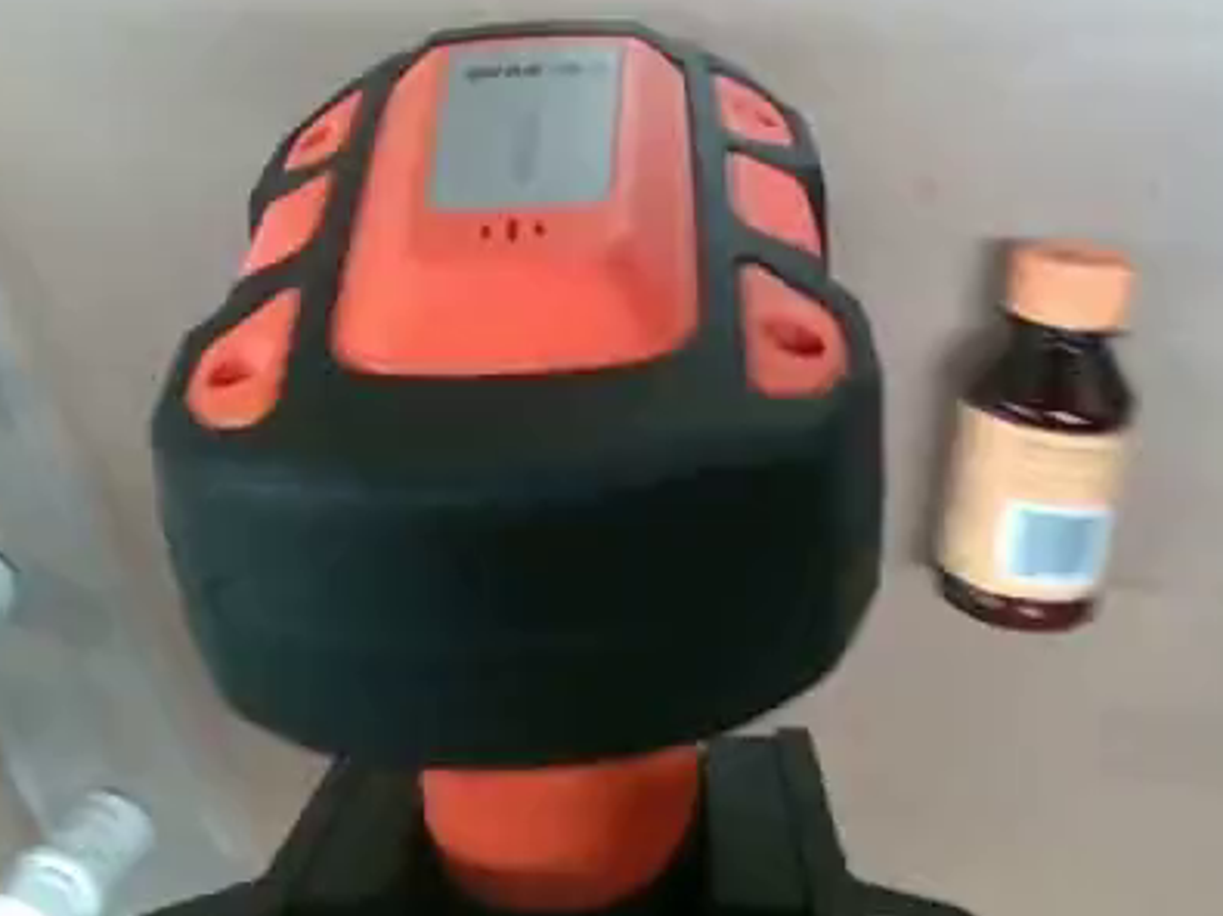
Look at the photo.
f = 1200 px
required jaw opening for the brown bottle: 4.4 cm
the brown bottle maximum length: 10.0 cm
